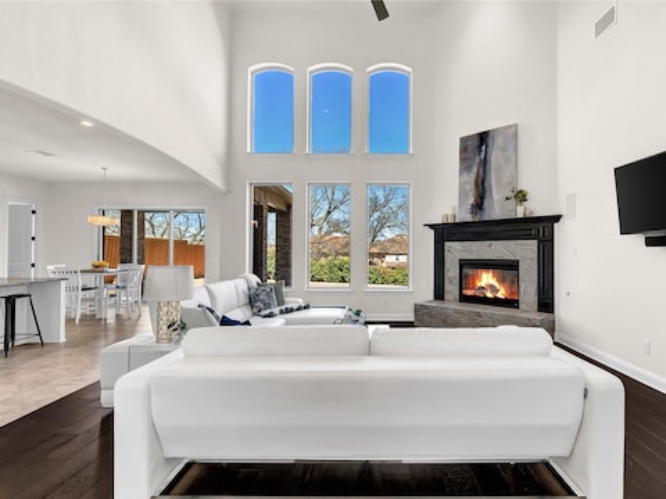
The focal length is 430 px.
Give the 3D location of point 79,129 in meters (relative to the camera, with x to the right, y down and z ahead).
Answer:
(-2.63, -1.25, 4.68)

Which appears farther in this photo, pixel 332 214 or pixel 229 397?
pixel 332 214

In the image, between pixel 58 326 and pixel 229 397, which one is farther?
pixel 58 326

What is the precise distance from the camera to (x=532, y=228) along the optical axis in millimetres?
5853

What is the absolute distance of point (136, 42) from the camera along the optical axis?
14.8 ft

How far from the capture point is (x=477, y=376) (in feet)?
6.22

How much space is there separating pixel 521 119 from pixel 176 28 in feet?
15.9

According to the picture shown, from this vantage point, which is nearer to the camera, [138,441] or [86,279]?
[138,441]

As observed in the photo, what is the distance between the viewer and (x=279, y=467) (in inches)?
95.0

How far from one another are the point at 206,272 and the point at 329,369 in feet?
22.0

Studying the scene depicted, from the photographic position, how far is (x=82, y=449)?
2765mm

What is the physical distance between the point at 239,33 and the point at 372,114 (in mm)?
2828

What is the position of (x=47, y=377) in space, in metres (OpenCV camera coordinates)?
(-2.73, 1.24, 4.34)

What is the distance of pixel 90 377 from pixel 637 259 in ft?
17.8

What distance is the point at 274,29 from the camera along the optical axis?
7.96m

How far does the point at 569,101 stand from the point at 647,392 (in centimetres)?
363

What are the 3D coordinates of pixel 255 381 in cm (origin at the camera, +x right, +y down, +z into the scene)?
(-34, 60, 196)

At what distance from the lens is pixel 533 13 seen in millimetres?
5931

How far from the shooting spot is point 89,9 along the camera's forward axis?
12.3 feet

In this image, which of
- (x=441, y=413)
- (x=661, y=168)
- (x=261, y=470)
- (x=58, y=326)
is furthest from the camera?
(x=58, y=326)

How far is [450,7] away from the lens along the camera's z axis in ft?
23.9

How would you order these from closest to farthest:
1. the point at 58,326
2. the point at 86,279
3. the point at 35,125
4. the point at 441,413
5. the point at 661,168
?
the point at 441,413
the point at 661,168
the point at 35,125
the point at 58,326
the point at 86,279

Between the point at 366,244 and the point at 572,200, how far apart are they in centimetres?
362
